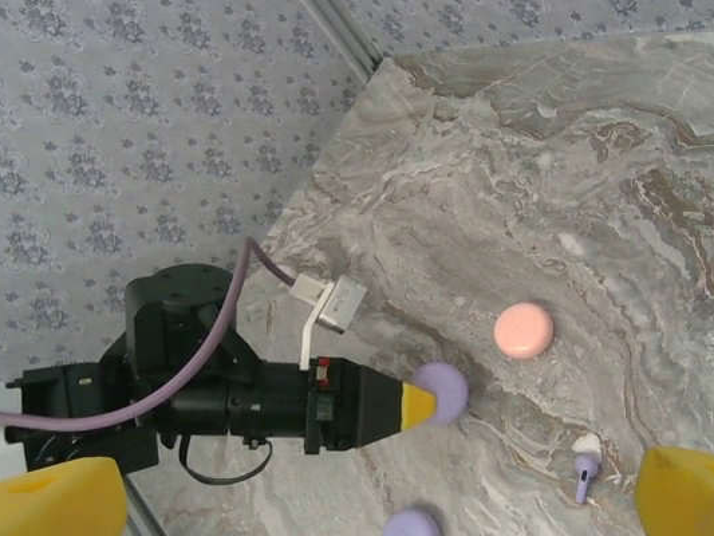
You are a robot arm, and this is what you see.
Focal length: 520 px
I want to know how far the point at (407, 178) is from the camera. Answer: about 645 millimetres
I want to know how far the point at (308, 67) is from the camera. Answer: about 832 millimetres
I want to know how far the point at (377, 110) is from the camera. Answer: about 767 millimetres
